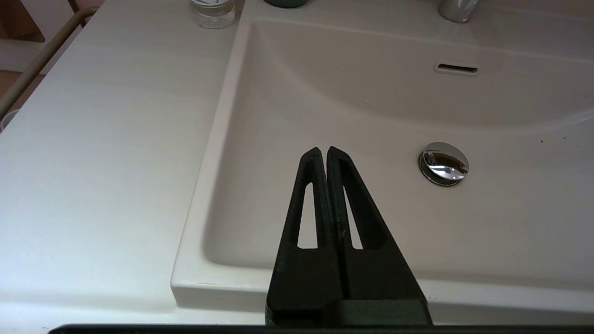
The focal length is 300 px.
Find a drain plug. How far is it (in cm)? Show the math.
Location: (444, 163)
Opposite edges: (423, 149), (462, 179)
Span in pixels = sqrt((462 - 423)^2 + (179 - 149)^2) = 49 px
True span: about 6.2 cm
Distance = focal length * true span / span in pixels = 300 * 6.2 / 49 = 38.0 cm
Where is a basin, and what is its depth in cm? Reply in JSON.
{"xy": [371, 111], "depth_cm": 43.7}
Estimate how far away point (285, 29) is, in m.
0.360
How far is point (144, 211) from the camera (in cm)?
28.4
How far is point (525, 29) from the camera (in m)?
0.405
